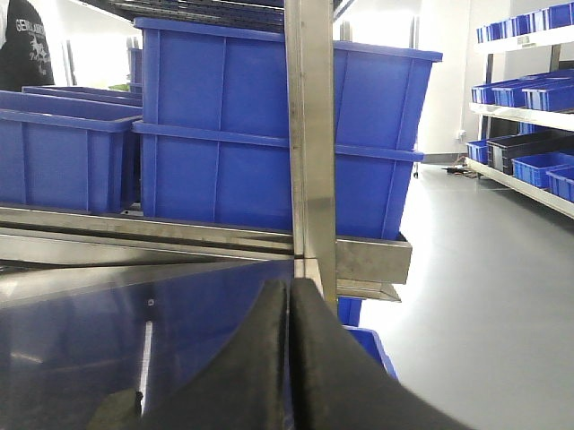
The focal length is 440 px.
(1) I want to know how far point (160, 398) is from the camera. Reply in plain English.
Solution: Maybe 383 mm.
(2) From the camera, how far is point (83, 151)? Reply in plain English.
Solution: It's about 698 mm away.
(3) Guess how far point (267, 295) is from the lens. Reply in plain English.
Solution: Maybe 107 mm.
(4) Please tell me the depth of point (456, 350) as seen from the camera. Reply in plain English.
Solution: Somewhere near 1874 mm.
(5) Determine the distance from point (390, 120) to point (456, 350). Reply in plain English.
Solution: I'd say 1474 mm.
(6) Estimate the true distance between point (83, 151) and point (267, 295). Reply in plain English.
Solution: It comes to 678 mm.
